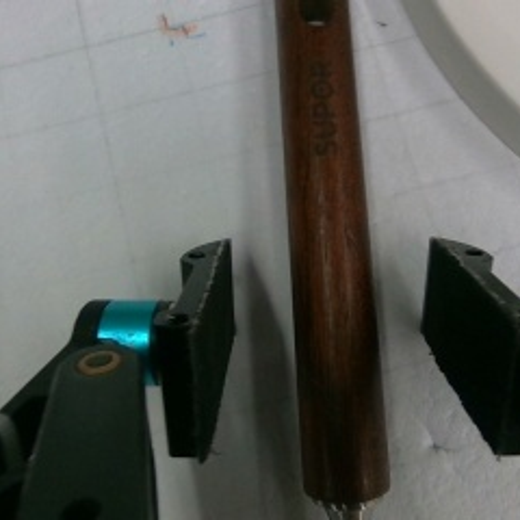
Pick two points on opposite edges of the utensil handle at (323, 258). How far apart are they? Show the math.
Real size ~ 1.6 cm
Endpoints: (292, 261), (370, 256)
Size in the image = sqrt((370 - 292)**2 + (261 - 256)**2) = 78 px
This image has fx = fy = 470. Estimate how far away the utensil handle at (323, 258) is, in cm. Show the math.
Depth = focal length * real size / size in the image = 470 * 1.6 / 78 = 9.6 cm
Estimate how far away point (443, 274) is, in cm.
8.5
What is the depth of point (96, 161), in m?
0.117
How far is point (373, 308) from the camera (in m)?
0.099
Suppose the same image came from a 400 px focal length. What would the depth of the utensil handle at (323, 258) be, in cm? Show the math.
Depth = focal length * real size / size in the image = 400 * 1.6 / 78 = 8.2 cm
